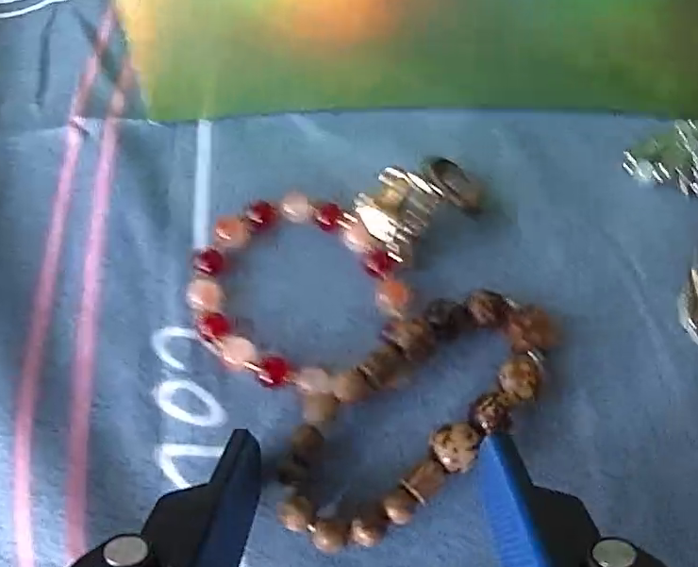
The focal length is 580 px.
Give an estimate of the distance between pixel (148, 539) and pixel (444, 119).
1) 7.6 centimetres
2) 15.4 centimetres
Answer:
2
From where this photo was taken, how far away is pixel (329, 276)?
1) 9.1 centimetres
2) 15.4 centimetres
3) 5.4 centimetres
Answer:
2
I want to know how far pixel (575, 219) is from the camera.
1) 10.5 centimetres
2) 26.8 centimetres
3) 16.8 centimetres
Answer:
3
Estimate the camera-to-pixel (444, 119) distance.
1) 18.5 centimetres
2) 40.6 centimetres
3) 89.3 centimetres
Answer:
1
